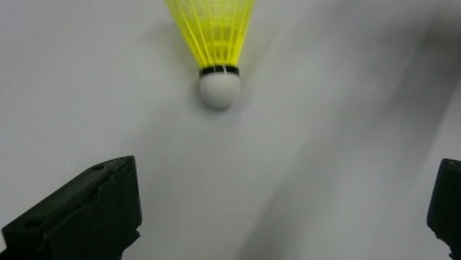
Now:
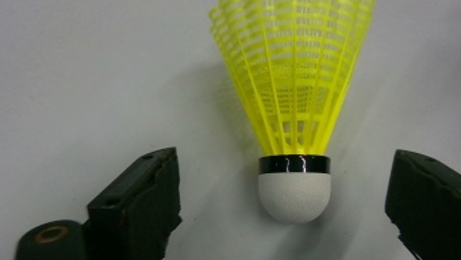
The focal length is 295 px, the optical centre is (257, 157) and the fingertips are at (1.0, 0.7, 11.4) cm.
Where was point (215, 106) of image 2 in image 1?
[174, 52]
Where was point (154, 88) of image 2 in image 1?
[132, 42]
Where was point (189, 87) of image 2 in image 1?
[155, 40]
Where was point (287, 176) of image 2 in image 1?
[213, 75]
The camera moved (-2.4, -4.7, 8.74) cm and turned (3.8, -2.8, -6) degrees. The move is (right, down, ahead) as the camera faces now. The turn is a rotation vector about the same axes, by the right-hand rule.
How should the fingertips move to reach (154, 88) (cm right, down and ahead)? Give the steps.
Match in image 1: (132, 42)
Lens distortion: small, but the parallax is too slight for a reliable depth
Depth by eye ≈ 13.9 cm
Right of the camera = (x − centre x) × depth / focal length = (154 − 257) × 13.9 / 295 = -4.9 cm
Down from the camera = (y − centre y) × depth / focal length = (88 − 157) × 13.9 / 295 = -3.3 cm
Offset = (right, down, depth) − fingertips = (-4.9, -3.3, 13.9) − (1.0, 0.7, 11.4) = (-5.9, -4.0, 2.5) cm
Would closing now pinch that exact spot? no
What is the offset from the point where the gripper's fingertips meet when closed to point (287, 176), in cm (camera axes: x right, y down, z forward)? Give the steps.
Match in image 1: (213, 75)
Lens distortion: small
Corrected for the turn = (213, 75) rotated by (-3.8, 2.8, 6) degrees = (236, 93)
Shift in y = 93 − 176 = -83 px
Pixels from centre = 93 − 157 = -64 px
Depth = (focal length × move down − pixels from centre × move ahead) / shift = (295 × (-4.7) − (-64) × 8.74) / (-83) = (-1386.5 − (-559.36)) / (-83) = -827.14 / (-83) = 10.0 cm
Right of the camera = (x − centre x) × depth / focal length = (287 − 257) × 10.0 / 295 = 1.0 cm
Down from the camera = (y − centre y) × depth / focal length = (176 − 157) × 10.0 / 295 = 0.6 cm
Offset = (right, down, depth) − fingertips = (1.0, 0.6, 10.0) − (1.0, 0.7, 11.4) = (0.0, -0.1, -1.4) cm
Would closing now pinch that exact spot? yes
